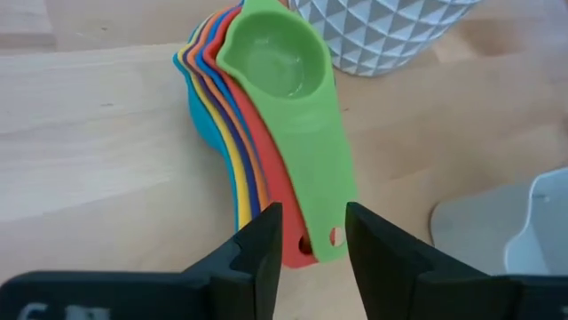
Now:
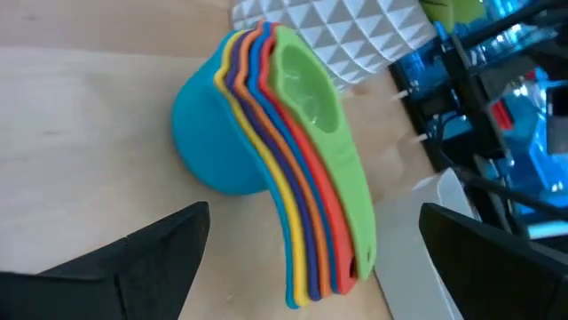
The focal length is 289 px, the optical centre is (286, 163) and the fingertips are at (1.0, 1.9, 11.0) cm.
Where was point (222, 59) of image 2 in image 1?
[194, 35]
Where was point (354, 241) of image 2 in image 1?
[303, 216]
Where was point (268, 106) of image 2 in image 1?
[213, 75]
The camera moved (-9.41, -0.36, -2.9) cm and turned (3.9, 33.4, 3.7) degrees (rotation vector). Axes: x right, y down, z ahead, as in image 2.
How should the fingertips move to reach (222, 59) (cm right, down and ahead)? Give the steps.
Same point in image 1: (194, 35)
Lens distortion: small
Without the rotation = (194, 35) rotated by (-3.9, -33.4, -3.7) degrees = (-76, 16)
Shift in x = -76 - 222 = -298 px
Pixels from centre = -76 - 286 = -362 px
Depth = (focal length · move right - pixels from centre · move ahead) / shift = (289 · (-9.41) - (-362) · (-2.9)) / (-298) = (-2719.49 - 1049.8) / (-298) = -3769.29 / (-298) = 12.6 cm
Right of the camera = (x - centre x) · depth / focal length = (222 - 286) · 12.6 / 289 = -2.8 cm
Down from the camera = (y - centre y) · depth / focal length = (59 - 163) · 12.6 / 289 = -4.5 cm
Offset = (right, down, depth) - fingertips = (-2.8, -4.5, 12.6) - (1.0, 1.9, 11.0) = (-3.8, -6.4, 1.6) cm
Between the fingers? no
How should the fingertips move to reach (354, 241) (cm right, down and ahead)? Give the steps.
Same point in image 1: (303, 216)
Lens distortion: small
Without the rotation = (303, 216) rotated by (-3.9, -33.4, -3.7) degrees = (123, 252)
Shift in x = 123 - 354 = -231 px
Pixels from centre = 123 - 286 = -163 px
Depth = (focal length · move right - pixels from centre · move ahead) / shift = (289 · (-9.41) - (-163) · (-2.9)) / (-231) = (-2719.49 - 472.7) / (-231) = -3192.19 / (-231) = 13.8 cm
Right of the camera = (x - centre x) · depth / focal length = (354 - 286) · 13.8 / 289 = 3.2 cm
Down from the camera = (y - centre y) · depth / focal length = (241 - 163) · 13.8 / 289 = 3.7 cm
Offset = (right, down, depth) - fingertips = (3.2, 3.7, 13.8) - (1.0, 1.9, 11.0) = (2.2, 1.8, 2.8) cm
Between the fingers? no
